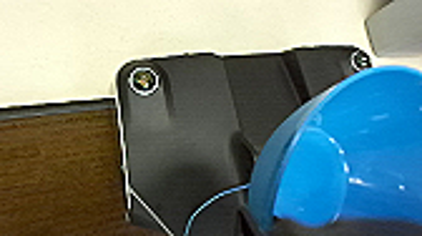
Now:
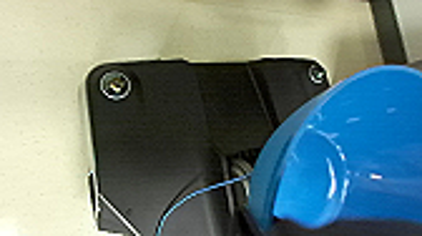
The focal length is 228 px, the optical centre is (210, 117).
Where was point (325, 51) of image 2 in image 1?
[367, 35]
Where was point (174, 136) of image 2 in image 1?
[203, 132]
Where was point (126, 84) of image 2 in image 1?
[154, 79]
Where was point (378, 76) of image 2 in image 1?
moved
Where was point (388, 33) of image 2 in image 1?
out of view
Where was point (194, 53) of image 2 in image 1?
[223, 45]
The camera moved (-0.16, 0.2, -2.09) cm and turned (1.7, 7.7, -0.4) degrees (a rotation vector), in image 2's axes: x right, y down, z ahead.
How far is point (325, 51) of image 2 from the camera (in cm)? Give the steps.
Same point in image 1: (367, 35)
Lens distortion: small
With the camera's turn undone = (367, 35) rotated by (-1.7, -7.7, 0.4) degrees = (325, 49)
Shift in y = 49 - 51 = -2 px, too small to triangulate
Estimated depth ≈ 112.3 cm
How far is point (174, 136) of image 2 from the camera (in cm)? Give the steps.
Same point in image 1: (203, 132)
Lens distortion: small
With the camera's turn undone = (203, 132) rotated by (-1.7, -7.7, 0.4) degrees = (172, 139)
Shift in y = 139 - 136 = 3 px, too small to triangulate
Estimated depth ≈ 45.2 cm
